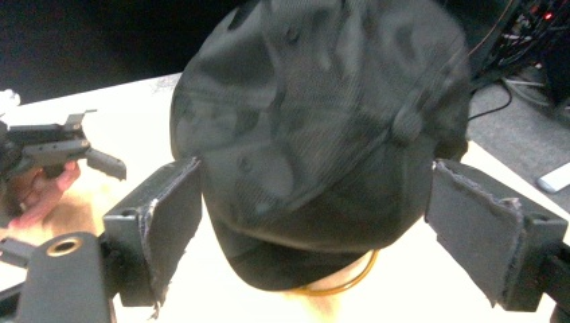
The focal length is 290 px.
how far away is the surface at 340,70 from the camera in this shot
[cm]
Approximately 13.4 centimetres.
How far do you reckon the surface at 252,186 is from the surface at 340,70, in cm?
Around 7.4 centimetres, point to point.
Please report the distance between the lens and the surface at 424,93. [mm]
Approximately 140 millimetres.
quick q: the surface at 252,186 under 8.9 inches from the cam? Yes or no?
yes
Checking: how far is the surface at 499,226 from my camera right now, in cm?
Its depth is about 6.6 centimetres.
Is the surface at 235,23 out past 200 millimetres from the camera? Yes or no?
no
